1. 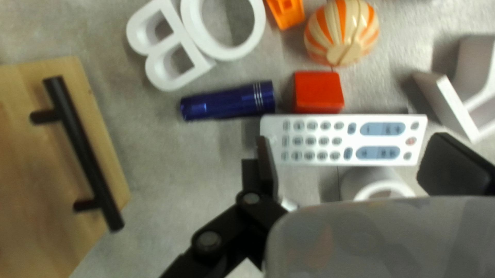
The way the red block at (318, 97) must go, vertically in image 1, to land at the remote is down.
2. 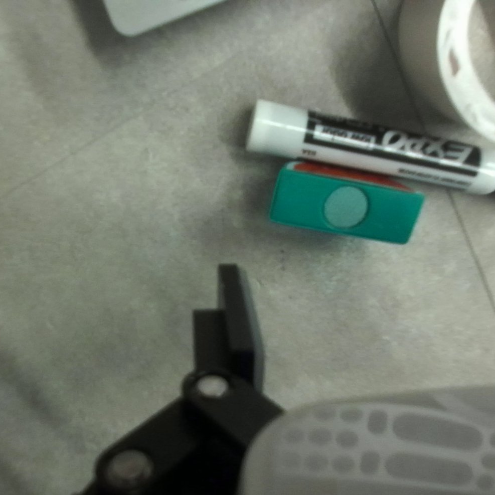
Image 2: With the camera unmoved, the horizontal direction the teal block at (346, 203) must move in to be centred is left.
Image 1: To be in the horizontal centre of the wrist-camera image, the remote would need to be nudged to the left.
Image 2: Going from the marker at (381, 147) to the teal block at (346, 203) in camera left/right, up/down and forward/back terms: 1 cm left, 2 cm down and 0 cm forward.
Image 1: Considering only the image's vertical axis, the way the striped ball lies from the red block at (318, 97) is up.
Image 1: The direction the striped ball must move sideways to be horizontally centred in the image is left.
